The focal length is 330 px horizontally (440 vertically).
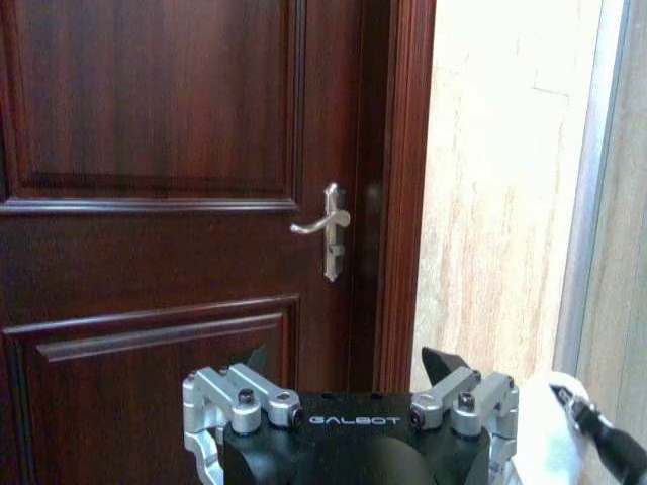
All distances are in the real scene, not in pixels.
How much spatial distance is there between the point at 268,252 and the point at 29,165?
0.375 m

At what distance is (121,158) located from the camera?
1.726 ft

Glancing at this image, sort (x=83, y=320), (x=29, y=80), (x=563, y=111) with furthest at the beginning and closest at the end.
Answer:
(x=563, y=111) → (x=83, y=320) → (x=29, y=80)

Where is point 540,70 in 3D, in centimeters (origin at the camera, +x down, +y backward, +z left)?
(-30.0, -74.2, -47.5)

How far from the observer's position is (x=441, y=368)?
0.180 metres

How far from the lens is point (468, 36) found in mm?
650

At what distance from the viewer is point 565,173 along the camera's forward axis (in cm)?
82.0

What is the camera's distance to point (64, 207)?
1.649 feet

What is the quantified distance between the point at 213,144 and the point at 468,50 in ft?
1.678

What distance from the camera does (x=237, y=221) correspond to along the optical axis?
612 millimetres

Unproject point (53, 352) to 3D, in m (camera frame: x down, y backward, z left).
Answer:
(0.127, -0.523, 0.444)

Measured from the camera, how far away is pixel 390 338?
645mm

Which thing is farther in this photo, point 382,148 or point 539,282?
point 539,282

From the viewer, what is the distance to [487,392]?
145 millimetres

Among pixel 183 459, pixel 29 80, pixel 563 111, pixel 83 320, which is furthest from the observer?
pixel 563 111

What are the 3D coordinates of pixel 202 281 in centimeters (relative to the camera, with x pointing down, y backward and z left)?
(4.7, -60.2, 23.3)

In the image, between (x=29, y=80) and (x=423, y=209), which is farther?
(x=423, y=209)

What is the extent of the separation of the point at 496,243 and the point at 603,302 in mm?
319

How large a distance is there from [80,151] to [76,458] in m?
0.389

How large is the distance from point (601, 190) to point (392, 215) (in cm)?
58.8

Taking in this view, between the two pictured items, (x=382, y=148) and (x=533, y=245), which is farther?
(x=533, y=245)

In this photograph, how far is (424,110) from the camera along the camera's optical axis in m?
0.599

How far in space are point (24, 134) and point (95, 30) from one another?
0.502 feet
